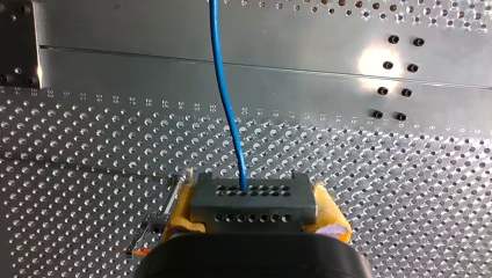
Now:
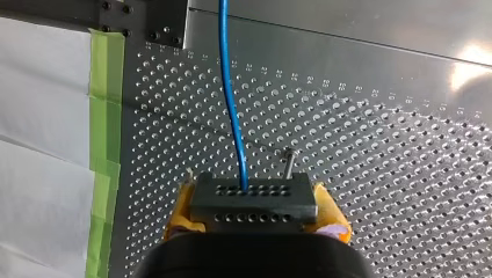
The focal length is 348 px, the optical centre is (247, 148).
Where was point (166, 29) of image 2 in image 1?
[17, 70]
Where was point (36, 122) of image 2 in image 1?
out of view
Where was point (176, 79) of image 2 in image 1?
[40, 120]
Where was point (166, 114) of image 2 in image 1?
[35, 158]
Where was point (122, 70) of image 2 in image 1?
out of view
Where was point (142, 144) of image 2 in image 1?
[14, 195]
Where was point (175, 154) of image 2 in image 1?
[54, 200]
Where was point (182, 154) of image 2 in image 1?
[62, 199]
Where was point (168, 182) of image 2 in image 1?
[52, 231]
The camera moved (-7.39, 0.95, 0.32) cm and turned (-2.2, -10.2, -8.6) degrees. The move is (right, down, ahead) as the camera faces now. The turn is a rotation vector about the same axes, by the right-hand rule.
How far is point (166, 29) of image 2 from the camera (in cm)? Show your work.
In image 1: (17, 70)
Lens distortion: small
With the camera's turn undone = (17, 70) rotated by (2.2, 10.2, 8.6) degrees = (109, 37)
Parallax in x = 109 - 166 = -57 px
Pixels from centre = 109 - 247 = -138 px
Depth = (focal length · move right - pixels from centre · move ahead) / parallax = (348 · (-7.39) - (-138) · 0.32) / (-57) = (-2571.72 - (-44.16)) / (-57) = -2527.56 / (-57) = 44.3 cm
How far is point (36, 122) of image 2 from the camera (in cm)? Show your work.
In image 1: out of view, so can't triangulate
Depth ≈ 54.8 cm
